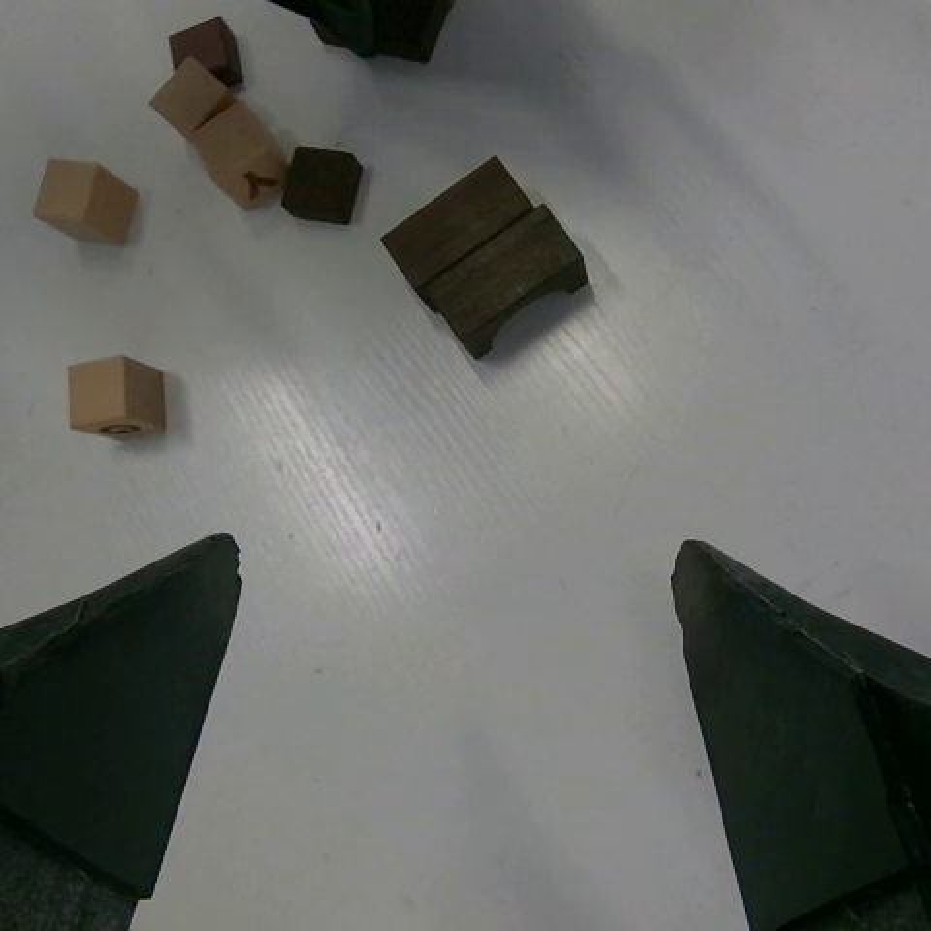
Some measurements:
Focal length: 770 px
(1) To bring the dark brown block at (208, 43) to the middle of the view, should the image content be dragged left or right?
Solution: right
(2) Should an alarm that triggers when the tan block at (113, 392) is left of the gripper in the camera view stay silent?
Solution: no
